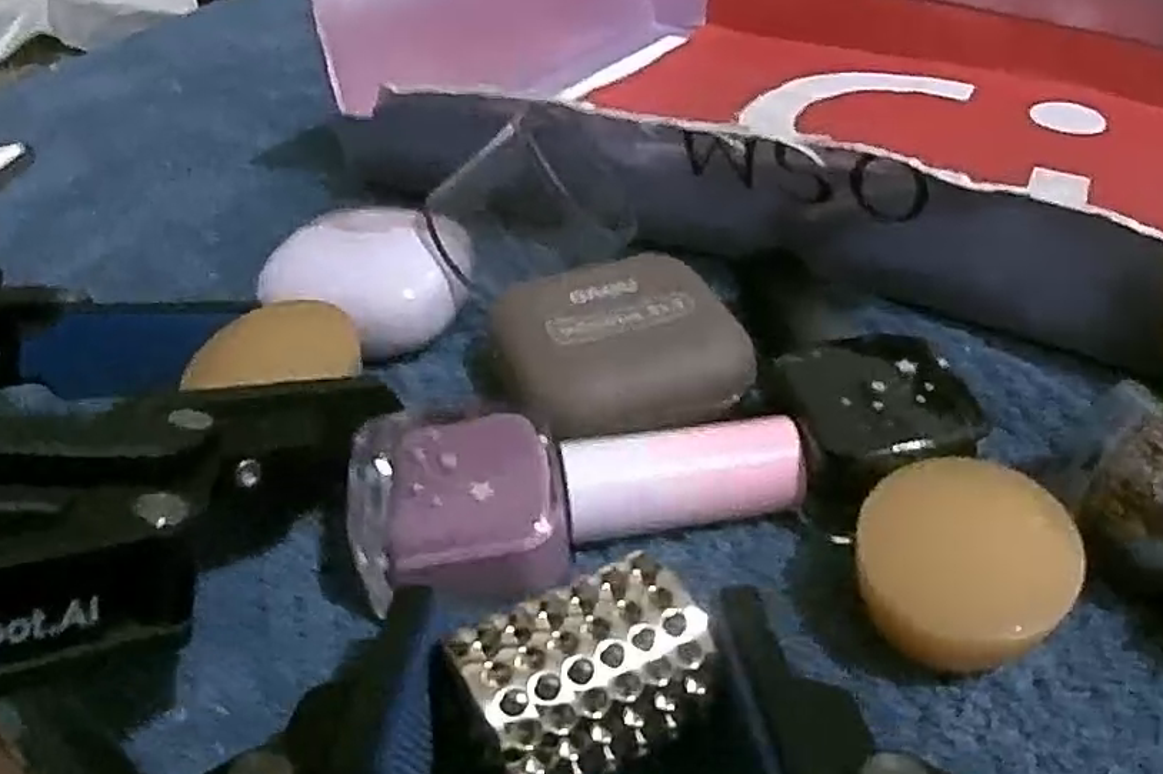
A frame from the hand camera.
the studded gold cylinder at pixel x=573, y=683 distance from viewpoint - 107 mm
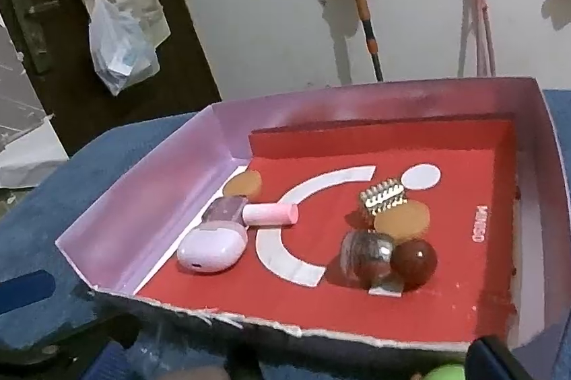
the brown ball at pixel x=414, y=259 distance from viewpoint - 224 mm
